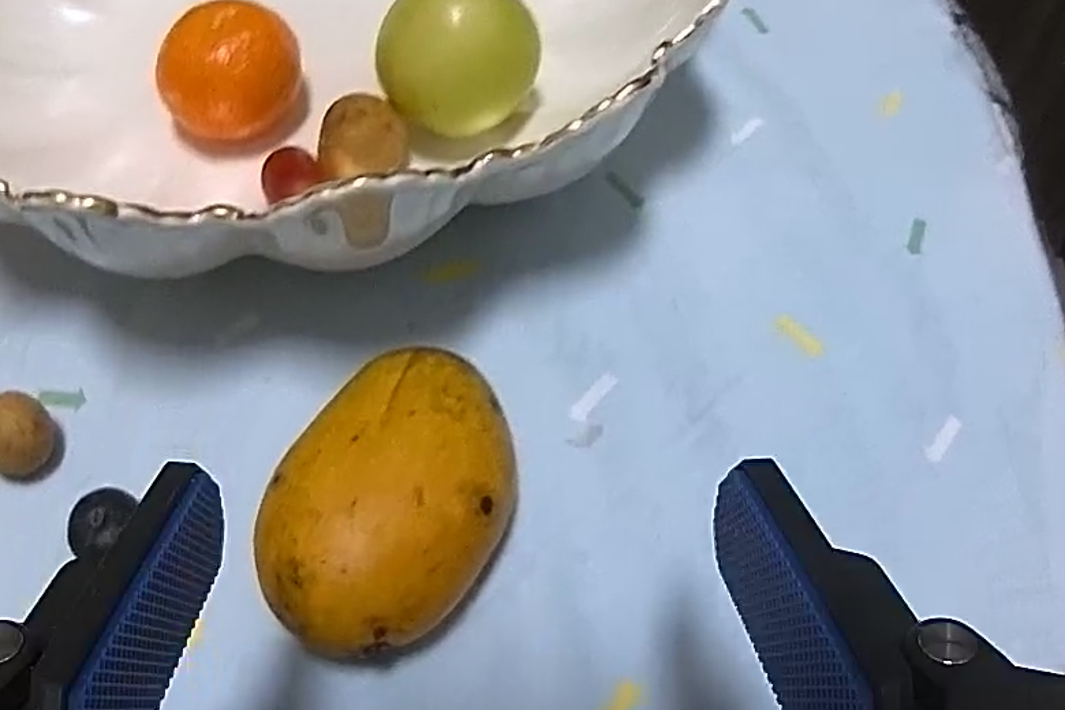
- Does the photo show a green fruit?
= Yes.
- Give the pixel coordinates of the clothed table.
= (839, 292)
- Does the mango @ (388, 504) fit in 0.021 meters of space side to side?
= No.
